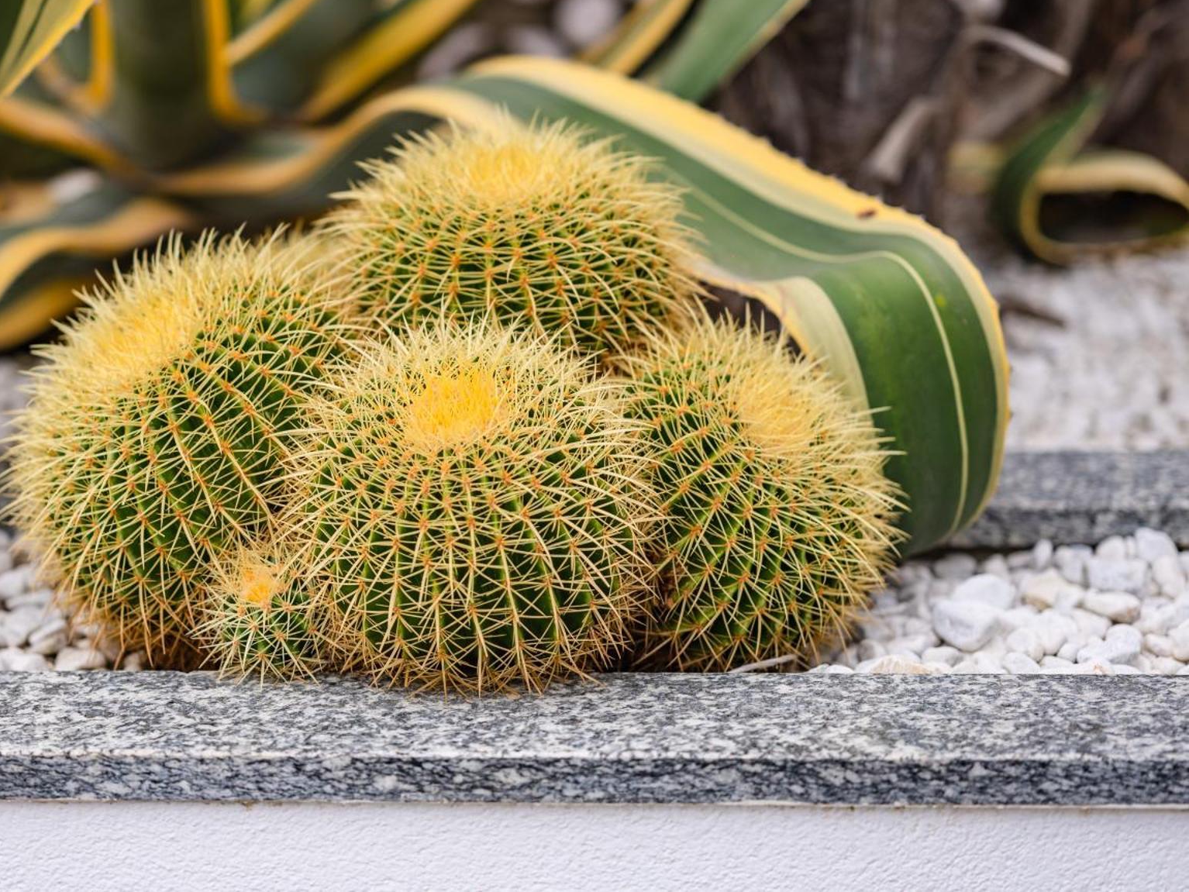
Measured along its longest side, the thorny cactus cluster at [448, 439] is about 0.46 meters.
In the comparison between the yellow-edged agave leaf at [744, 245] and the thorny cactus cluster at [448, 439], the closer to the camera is the thorny cactus cluster.
